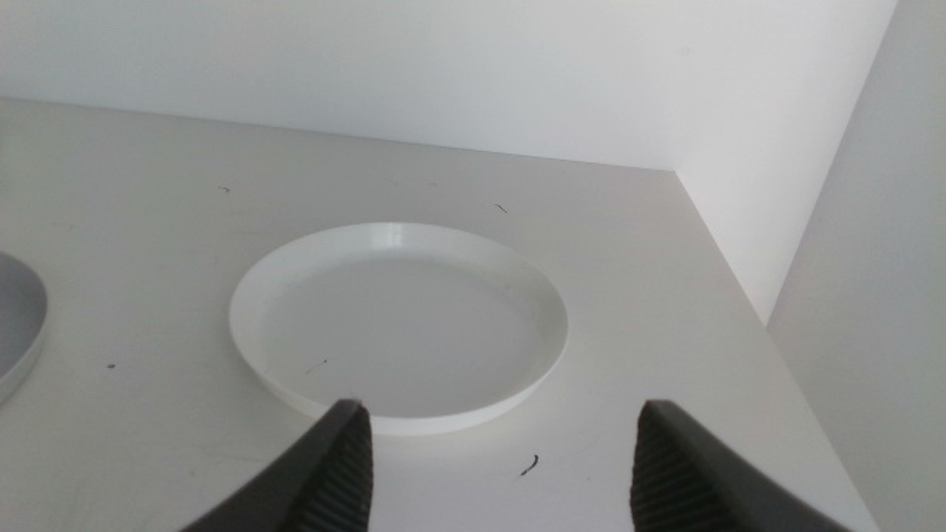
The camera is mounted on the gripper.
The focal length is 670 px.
1. The gripper needs to line up with the grey bowl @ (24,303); what side-to-side move does that take?
Roughly 252 millimetres left for the grey bowl.
2. How far forward is the grey bowl, measured from the fingertips along where the gripper points?
Roughly 235 millimetres.
